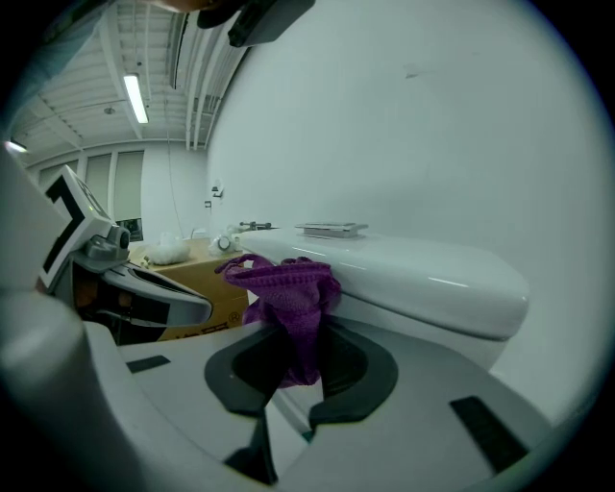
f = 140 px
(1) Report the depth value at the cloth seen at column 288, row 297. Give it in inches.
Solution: 3.4 in
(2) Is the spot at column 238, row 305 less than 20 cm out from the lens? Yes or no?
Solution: No
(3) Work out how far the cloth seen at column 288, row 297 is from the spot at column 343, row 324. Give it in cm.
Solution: 3.9 cm
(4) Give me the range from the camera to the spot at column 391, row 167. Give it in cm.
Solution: 24.1 cm
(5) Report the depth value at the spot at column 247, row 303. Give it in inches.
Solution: 16.3 in
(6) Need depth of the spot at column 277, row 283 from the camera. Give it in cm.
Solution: 8.5 cm
